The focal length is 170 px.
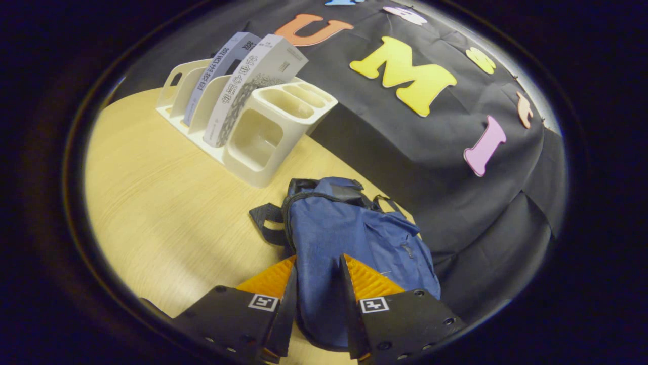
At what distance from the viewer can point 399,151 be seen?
55.1 cm

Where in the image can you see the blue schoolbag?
(354, 238)

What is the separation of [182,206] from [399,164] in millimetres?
663

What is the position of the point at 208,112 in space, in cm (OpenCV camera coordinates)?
(-22.4, -19.3, 23.0)

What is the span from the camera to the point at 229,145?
0.239m

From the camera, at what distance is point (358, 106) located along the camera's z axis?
19.90 inches

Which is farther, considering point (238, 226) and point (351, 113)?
point (351, 113)

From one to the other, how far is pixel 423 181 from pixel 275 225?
0.619 metres

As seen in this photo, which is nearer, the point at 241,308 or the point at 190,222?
the point at 241,308

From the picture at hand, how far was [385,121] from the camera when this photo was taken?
51.0cm

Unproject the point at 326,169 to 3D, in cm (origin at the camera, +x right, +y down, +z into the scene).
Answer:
(1.8, -9.6, 48.4)

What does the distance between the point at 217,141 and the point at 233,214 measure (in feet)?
0.568

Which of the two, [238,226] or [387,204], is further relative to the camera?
[387,204]

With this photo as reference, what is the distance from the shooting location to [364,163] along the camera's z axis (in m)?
0.624

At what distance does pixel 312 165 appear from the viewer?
17.61 inches

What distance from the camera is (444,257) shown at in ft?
2.204

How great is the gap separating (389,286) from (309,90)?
45.4cm

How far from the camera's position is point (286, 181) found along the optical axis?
0.328 meters
